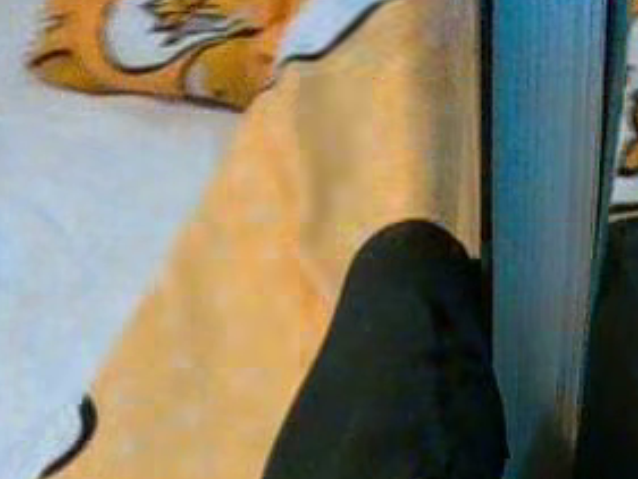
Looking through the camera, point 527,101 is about 7.0 cm away.
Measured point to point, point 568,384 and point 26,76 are 79.7 cm apart.
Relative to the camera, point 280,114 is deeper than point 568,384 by 39.0 cm.
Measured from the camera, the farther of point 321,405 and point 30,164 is point 30,164.
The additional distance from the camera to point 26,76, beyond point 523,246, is 73.9 cm.
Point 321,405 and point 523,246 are 2.0 cm apart.
